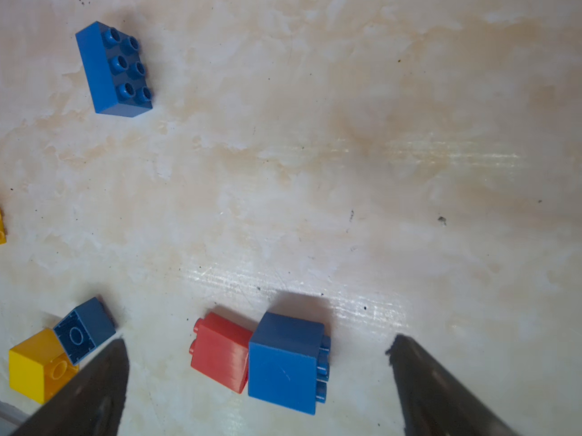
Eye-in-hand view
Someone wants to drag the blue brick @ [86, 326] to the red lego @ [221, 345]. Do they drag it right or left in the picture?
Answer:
right
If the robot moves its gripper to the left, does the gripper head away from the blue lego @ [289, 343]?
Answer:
yes
